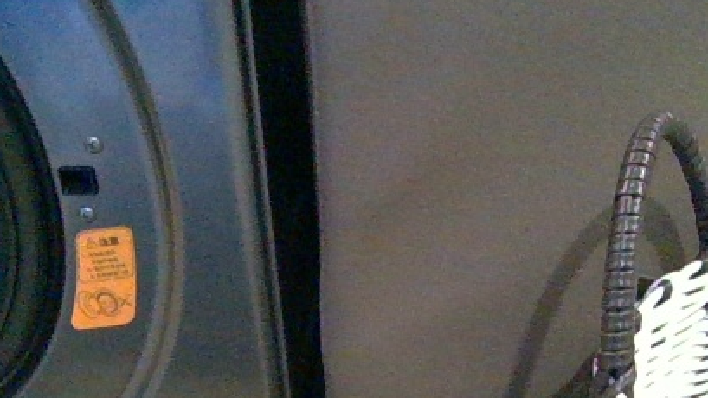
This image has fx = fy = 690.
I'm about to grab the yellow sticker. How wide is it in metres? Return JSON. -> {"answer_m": 0.033}
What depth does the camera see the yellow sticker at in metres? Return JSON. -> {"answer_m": 0.364}
